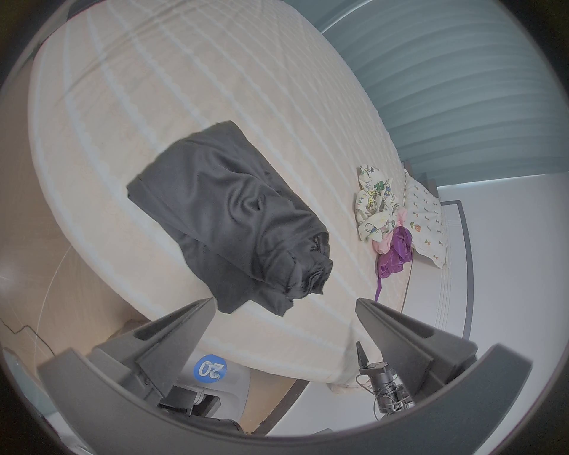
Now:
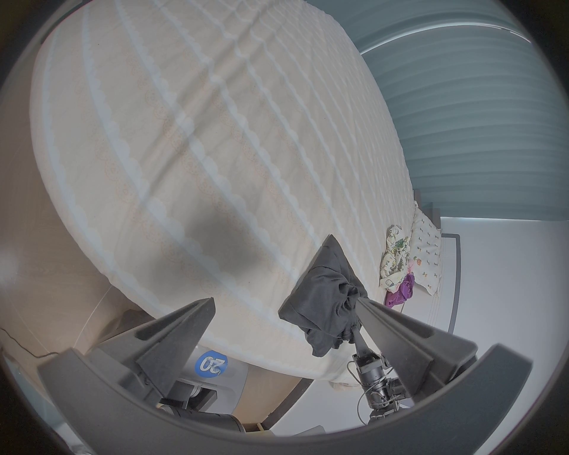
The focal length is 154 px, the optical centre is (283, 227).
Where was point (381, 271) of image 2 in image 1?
[357, 216]
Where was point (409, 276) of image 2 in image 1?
[403, 230]
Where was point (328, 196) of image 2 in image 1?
[228, 90]
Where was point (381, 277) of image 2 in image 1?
[359, 224]
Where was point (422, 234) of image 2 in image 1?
[417, 200]
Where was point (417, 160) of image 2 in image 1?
[399, 127]
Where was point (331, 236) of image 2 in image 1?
[228, 122]
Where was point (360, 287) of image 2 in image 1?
[306, 212]
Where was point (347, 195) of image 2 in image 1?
[265, 99]
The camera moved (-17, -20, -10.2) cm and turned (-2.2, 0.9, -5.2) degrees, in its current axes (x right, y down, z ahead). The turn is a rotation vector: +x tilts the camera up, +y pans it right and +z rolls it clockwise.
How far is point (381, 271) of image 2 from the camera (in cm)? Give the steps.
In image 1: (357, 216)
Lens distortion: too large to triangulate
Depth by eye ≈ 52.3 cm
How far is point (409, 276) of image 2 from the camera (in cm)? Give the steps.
In image 1: (403, 230)
Lens distortion: too large to triangulate
Depth by eye ≈ 56.7 cm
